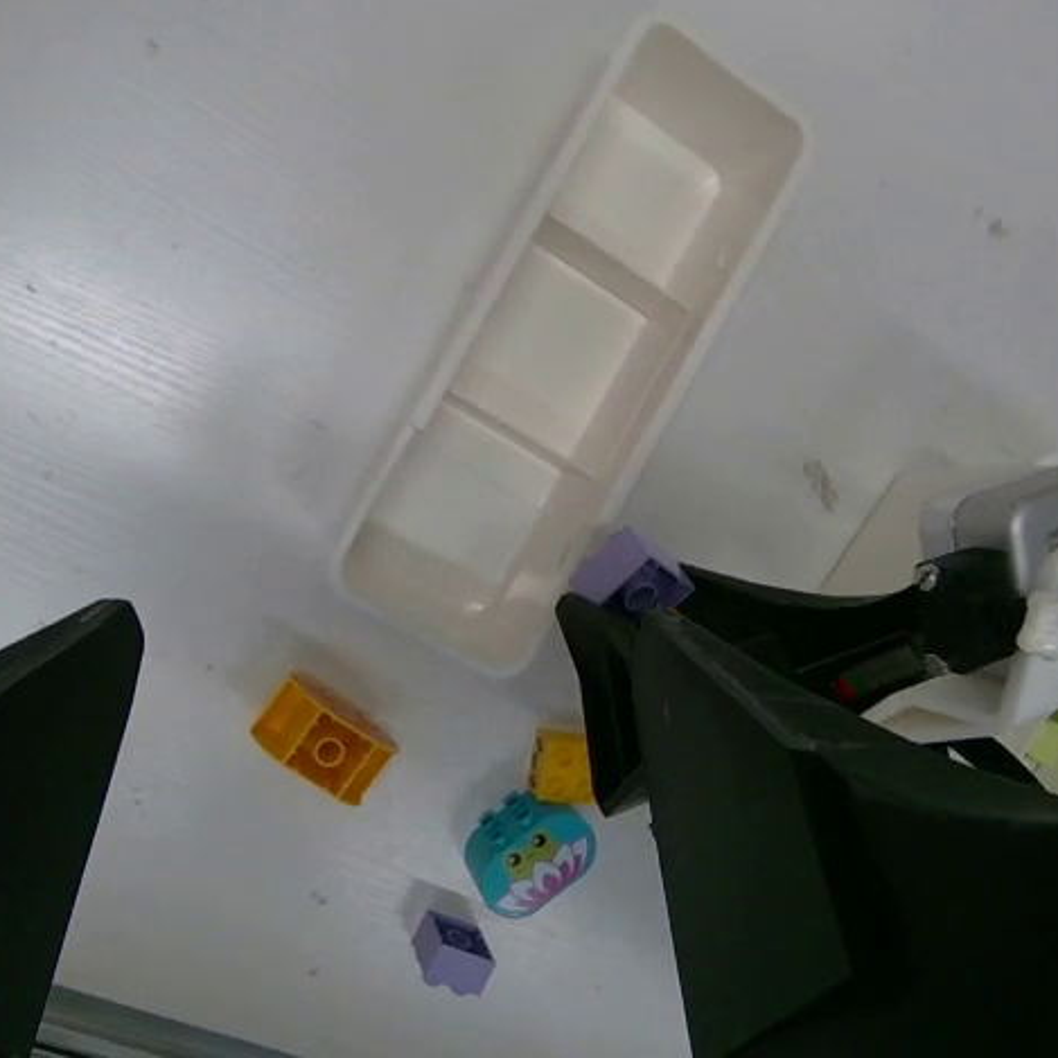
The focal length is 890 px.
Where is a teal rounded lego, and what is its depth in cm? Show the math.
Pixel: (529, 849)
Edges: (479, 887), (576, 814)
Apparent size = √((576 − 479)² + (887 − 814)²) = 121 px
True size ≈ 5.8 cm
Depth = focal length × true size ÷ apparent size = 890 × 5.8 ÷ 121 = 42.7 cm
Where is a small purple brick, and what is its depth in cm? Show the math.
Pixel: (454, 955)
Edges: (414, 942), (493, 968)
Apparent size = √((493 − 414)² + (968 − 942)²) = 83 px
True size ≈ 4.1 cm
Depth = focal length × true size ÷ apparent size = 890 × 4.1 ÷ 83 = 44.0 cm
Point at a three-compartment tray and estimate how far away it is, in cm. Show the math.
Pixel: (574, 353)
Edges: (476, 293), (676, 403)
Apparent size = √((676 − 476)² + (403 − 293)²) = 228 px
True size ≈ 9.8 cm
Depth = focal length × true size ÷ apparent size = 890 × 9.8 ÷ 228 = 38.3 cm
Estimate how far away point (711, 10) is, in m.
0.418
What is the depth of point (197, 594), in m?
0.409
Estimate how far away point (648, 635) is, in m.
0.134
